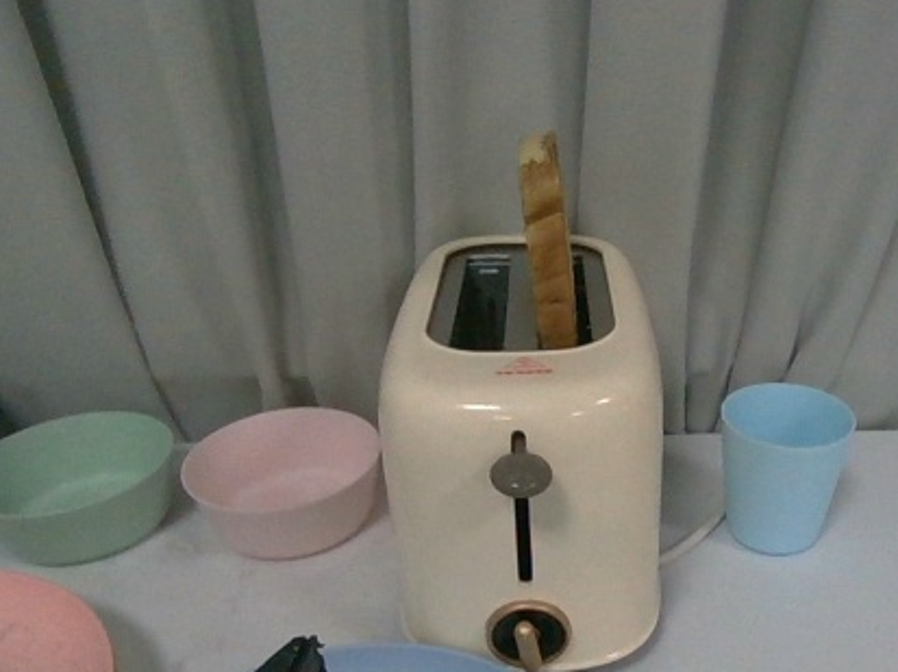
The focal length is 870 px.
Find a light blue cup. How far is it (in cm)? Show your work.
Position in the image: (766, 503)
Endpoints: (789, 383), (789, 553)
Size in pixels = 553 − 383 = 170 px
True size ≈ 10.4 cm
Distance from the camera = focal length × true size ÷ size in pixels = 870 × 10.4 ÷ 170 = 53.2 cm
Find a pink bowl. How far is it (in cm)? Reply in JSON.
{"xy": [281, 481], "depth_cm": 58.1}
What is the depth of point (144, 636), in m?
0.47
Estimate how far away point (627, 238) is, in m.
0.53
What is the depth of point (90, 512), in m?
0.49
